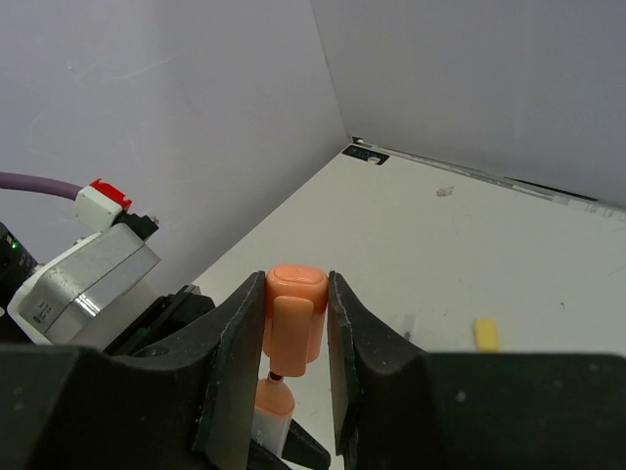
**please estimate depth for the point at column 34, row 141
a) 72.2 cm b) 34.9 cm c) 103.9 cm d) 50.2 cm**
d)

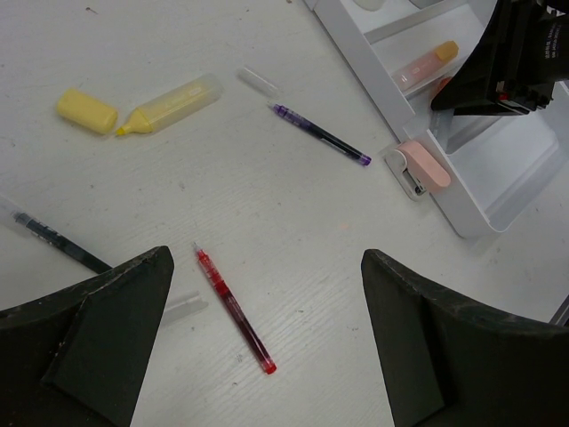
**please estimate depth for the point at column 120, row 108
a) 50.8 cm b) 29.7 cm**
b)

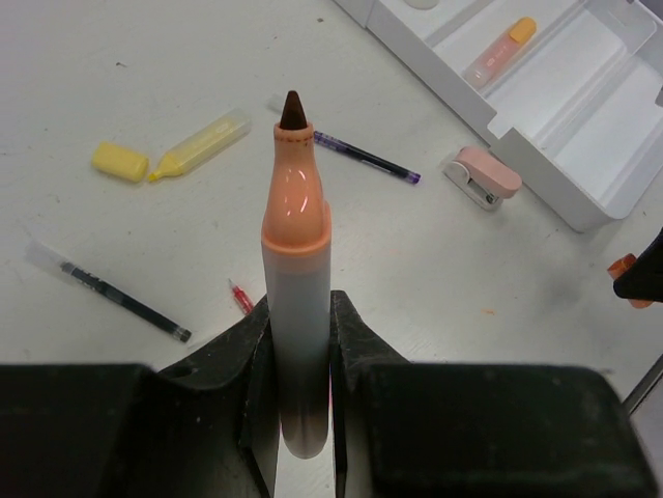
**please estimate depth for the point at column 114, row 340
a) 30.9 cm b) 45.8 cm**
a)

